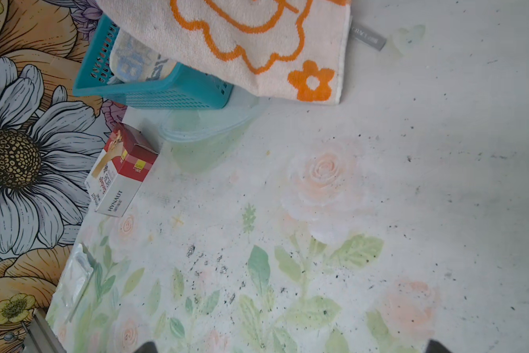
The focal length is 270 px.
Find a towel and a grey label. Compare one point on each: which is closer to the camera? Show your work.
Towel: pixel (248, 15), depth ≈ 27.0 cm
Grey label: pixel (362, 33), depth ≈ 31.8 cm
Compare the depths: 27.0 < 31.8
Closer: towel
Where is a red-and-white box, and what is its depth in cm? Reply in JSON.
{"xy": [127, 157], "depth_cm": 44.9}
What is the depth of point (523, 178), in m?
0.205
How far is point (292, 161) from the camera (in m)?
0.323
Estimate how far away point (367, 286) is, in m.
0.243
